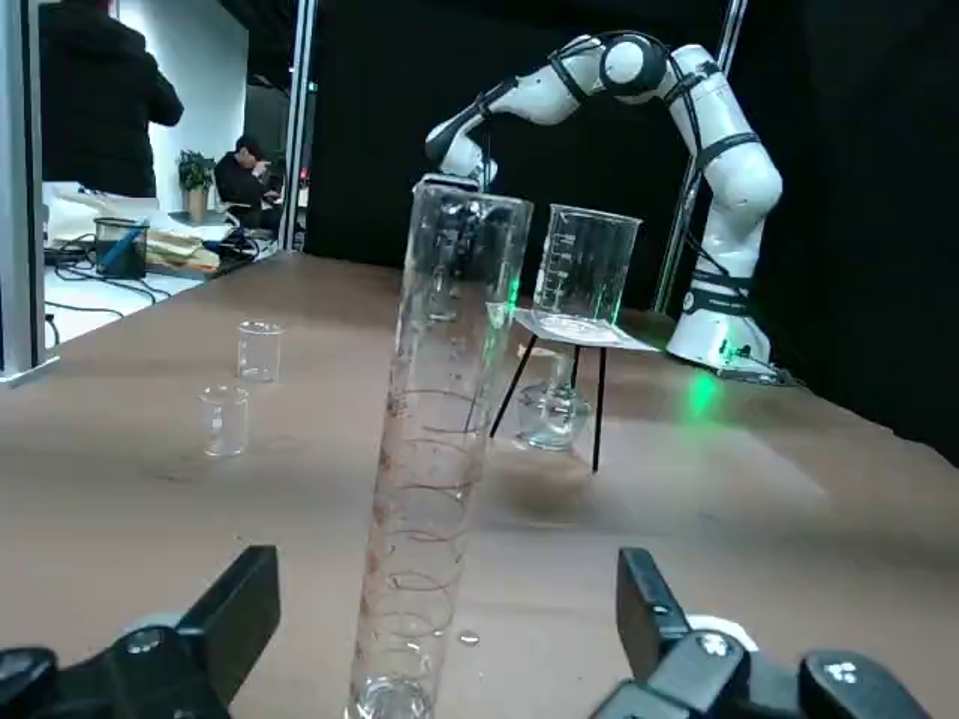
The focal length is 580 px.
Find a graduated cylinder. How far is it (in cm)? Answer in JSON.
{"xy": [427, 480], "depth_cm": 16.6}
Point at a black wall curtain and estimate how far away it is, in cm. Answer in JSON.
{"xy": [451, 90], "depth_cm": 157.4}
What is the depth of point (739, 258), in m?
1.105
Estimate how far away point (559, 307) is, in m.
0.592
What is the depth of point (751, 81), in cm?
148.0
